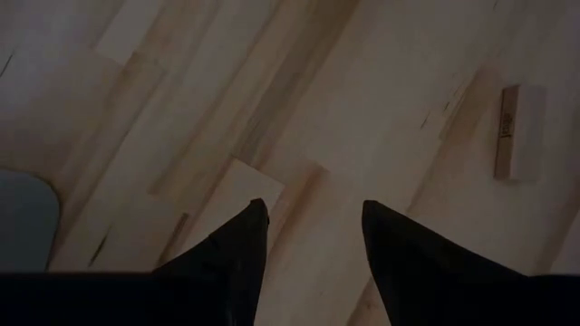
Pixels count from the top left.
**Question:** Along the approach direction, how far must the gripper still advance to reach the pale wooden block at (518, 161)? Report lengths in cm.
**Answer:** 11.8 centimeters

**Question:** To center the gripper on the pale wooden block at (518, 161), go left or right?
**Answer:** right

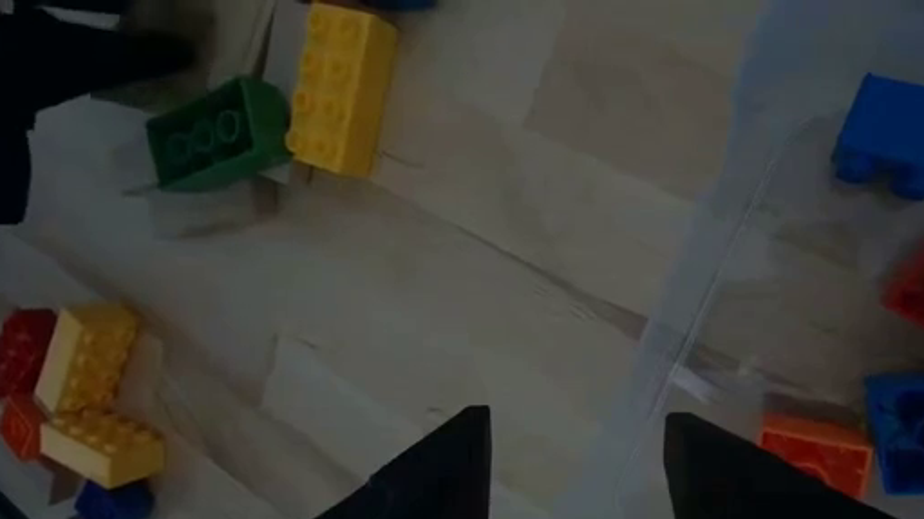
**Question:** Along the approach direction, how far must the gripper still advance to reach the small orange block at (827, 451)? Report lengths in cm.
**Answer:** 5.6 centimeters

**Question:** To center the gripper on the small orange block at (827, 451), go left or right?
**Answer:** right

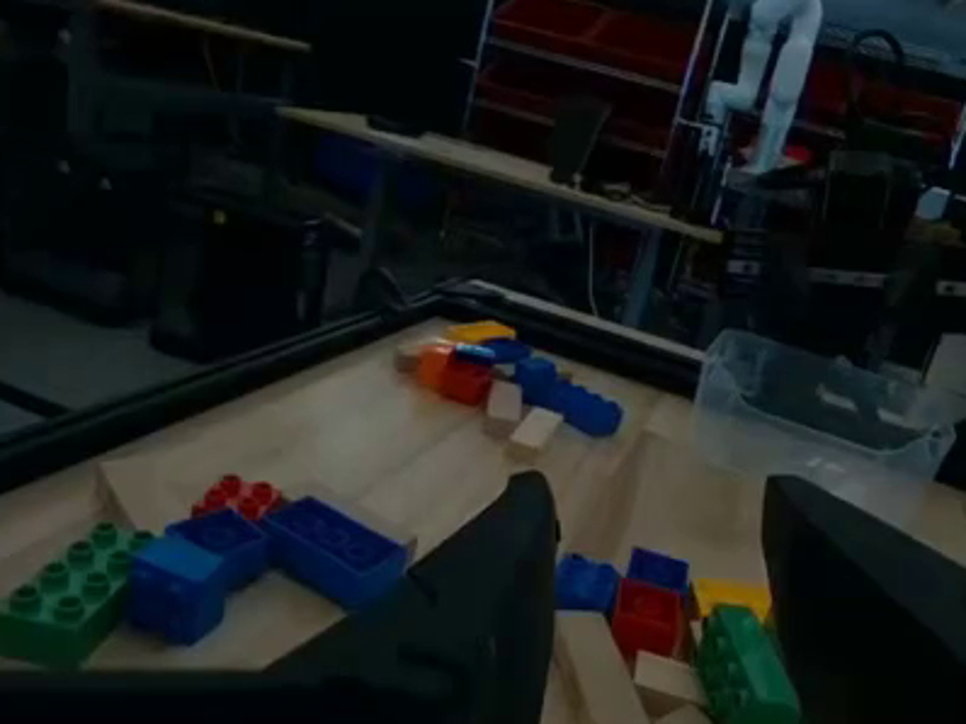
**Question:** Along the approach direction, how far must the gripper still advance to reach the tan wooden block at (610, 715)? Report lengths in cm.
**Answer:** 15.8 centimeters

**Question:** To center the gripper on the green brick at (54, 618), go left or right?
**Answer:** left

